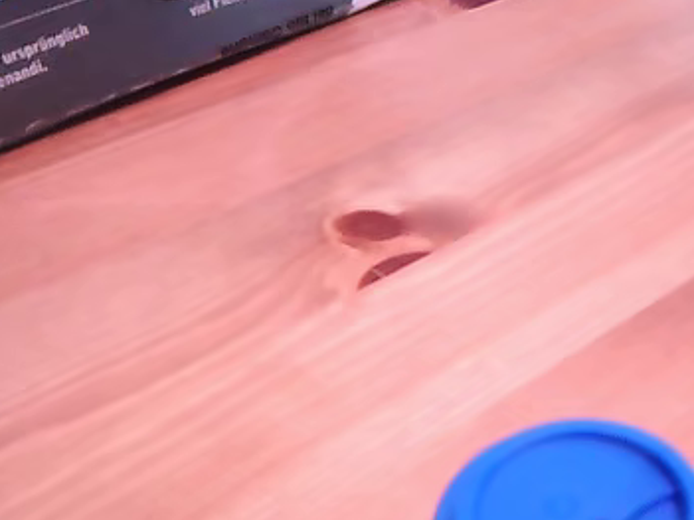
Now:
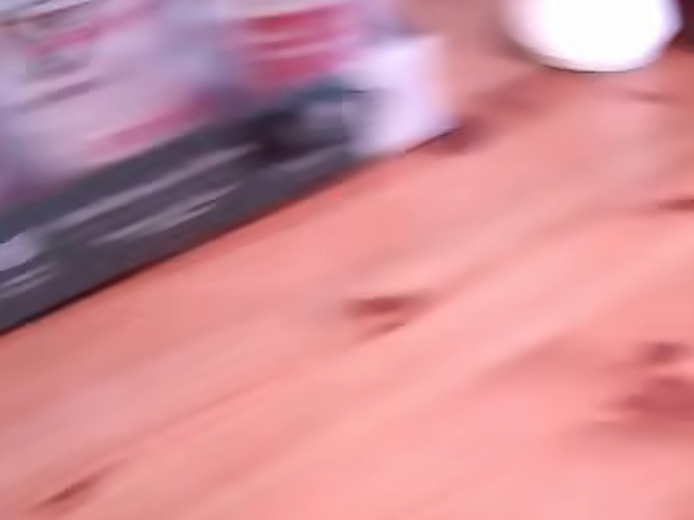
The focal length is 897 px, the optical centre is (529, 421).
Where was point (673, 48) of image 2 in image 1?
out of view
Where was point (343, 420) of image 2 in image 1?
[326, 436]
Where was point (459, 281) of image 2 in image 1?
[519, 180]
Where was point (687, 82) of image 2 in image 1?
out of view
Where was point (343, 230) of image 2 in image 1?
[299, 107]
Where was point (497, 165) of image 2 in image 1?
[548, 14]
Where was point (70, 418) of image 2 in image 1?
out of view
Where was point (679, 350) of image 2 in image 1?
out of view
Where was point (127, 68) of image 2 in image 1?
out of view
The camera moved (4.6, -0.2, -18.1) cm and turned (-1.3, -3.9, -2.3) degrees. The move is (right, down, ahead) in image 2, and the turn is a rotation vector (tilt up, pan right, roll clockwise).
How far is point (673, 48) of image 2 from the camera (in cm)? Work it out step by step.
In image 1: out of view, so can't triangulate
Depth by eye ≈ 52.8 cm
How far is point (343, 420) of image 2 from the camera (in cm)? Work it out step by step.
In image 1: (326, 436)
Lens distortion: small
With the camera's turn undone = (326, 436) rotated by (1.3, 3.9, 2.3) degrees = (389, 409)
Disparity in x = 389 - 343 = 46 px
Pixels from centre = 389 - 529 = -140 px
Depth = (focal length × move right - pixels from centre × move ahead) / disparity = (897 × 4.6 - (-140) × (-18.1)) / 46 = (4126.2 - 2534) / 46 = 1592.2 / 46 = 34.6 cm
